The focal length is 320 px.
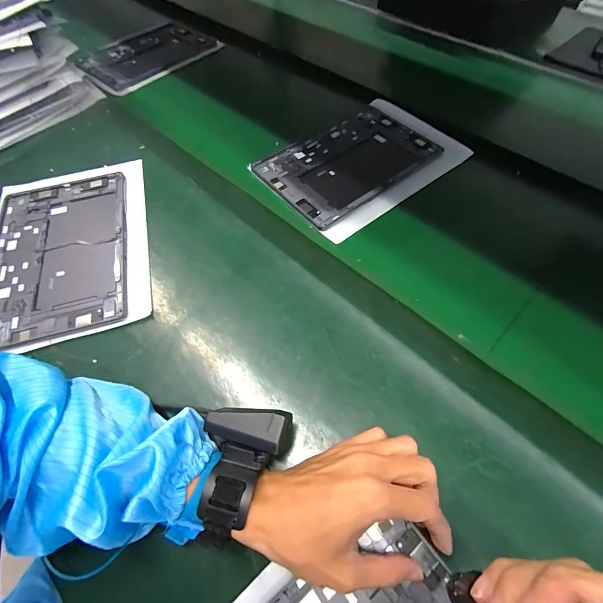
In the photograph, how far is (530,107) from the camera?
675 millimetres

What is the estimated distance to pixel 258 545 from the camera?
8.70 inches

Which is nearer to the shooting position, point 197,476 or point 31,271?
point 197,476

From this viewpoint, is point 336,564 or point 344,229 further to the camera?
point 344,229

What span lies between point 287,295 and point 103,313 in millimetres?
209

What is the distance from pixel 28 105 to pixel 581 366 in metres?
0.85

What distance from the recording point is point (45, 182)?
0.48 metres

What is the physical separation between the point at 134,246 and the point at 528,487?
0.57m

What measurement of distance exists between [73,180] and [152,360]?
13.11 inches

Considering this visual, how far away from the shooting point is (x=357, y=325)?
0.34 meters

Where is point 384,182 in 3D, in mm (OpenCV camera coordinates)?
(119, -170, 462)

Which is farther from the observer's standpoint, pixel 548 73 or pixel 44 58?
pixel 548 73

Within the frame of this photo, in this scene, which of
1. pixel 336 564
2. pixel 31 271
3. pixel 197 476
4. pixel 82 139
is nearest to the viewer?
pixel 336 564

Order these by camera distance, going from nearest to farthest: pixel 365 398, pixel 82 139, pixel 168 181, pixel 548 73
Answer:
pixel 365 398 < pixel 168 181 < pixel 82 139 < pixel 548 73

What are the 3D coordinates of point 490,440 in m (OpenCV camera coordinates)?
(0.168, 0.124, 0.288)

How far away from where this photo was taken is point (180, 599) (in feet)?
0.81

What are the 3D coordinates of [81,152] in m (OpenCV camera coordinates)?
(-0.356, -0.241, 0.523)

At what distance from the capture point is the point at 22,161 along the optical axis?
1.766 ft

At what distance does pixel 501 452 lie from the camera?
0.931 feet

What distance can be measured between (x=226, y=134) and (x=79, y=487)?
534mm

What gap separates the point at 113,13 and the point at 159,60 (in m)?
0.47

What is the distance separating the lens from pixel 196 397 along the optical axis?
1.060 ft

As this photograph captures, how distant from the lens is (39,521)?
0.773 ft
